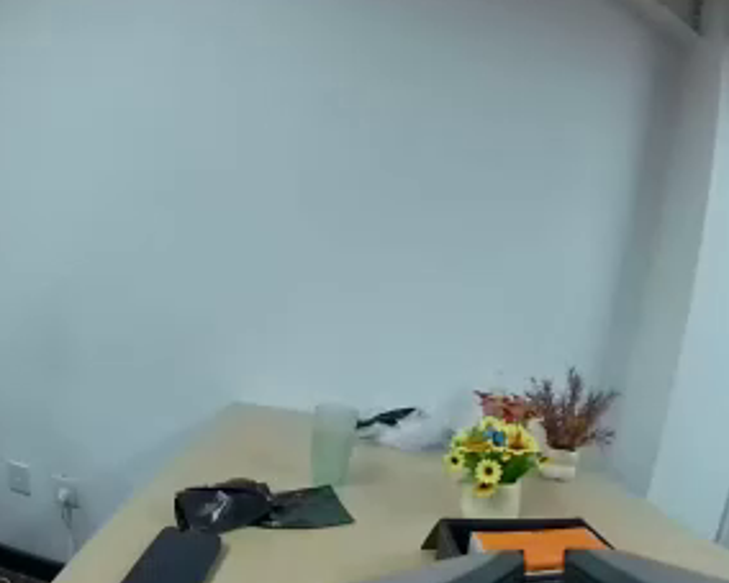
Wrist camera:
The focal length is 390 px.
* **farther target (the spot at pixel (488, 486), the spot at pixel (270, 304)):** spot at pixel (270, 304)
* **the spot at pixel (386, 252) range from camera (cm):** 123
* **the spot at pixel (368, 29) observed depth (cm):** 127
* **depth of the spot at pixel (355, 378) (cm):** 121
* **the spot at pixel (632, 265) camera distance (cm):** 125
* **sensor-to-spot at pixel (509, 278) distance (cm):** 124
